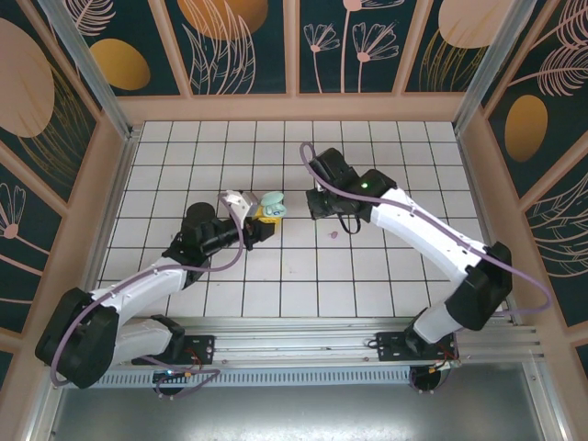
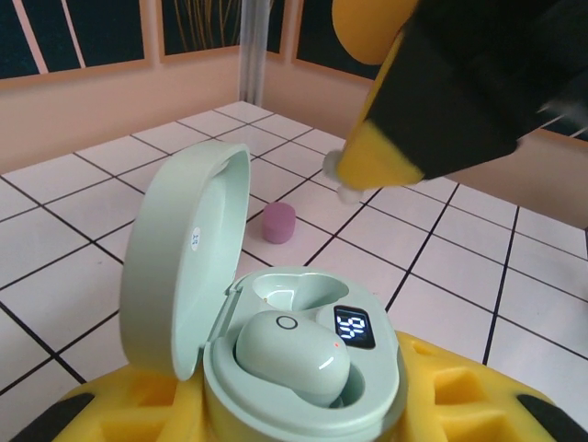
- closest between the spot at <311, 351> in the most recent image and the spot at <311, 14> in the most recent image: the spot at <311, 351> in the most recent image
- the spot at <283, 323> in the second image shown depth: 67 mm
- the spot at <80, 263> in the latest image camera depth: 371 mm
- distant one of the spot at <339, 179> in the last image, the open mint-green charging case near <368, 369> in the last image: the spot at <339, 179> in the last image
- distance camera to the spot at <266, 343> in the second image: 63 mm
